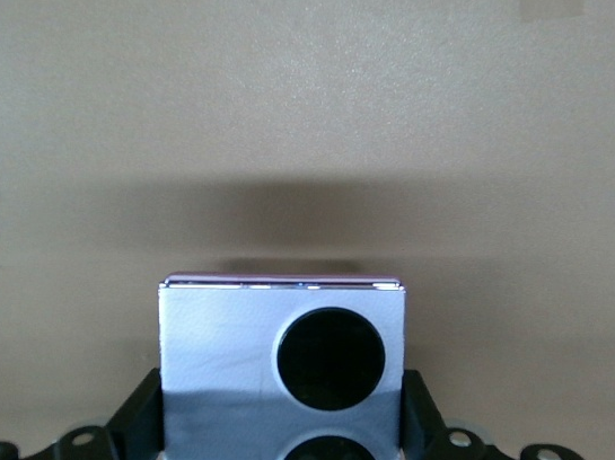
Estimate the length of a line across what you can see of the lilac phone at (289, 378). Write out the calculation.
True size ≈ 7.1 cm
Edge pixels: (163, 378), (401, 378)
Size in the image = 401 - 163 = 238 px
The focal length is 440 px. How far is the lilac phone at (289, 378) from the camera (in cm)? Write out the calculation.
Distance from the camera = focal length * true size / size in the image = 440 * 7.1 / 238 = 13.1 cm
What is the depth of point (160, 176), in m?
0.180
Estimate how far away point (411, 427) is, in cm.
12.6
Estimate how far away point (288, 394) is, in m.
0.129
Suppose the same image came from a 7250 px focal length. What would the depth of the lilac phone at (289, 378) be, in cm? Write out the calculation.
Distance from the camera = focal length * true size / size in the image = 7250 * 7.1 / 238 = 216.3 cm
